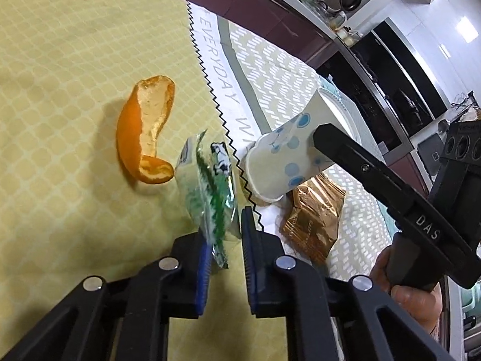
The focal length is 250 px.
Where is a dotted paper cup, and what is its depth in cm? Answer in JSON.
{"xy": [284, 157], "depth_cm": 15.3}
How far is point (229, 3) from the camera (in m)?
0.71
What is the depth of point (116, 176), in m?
0.11
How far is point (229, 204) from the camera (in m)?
0.11
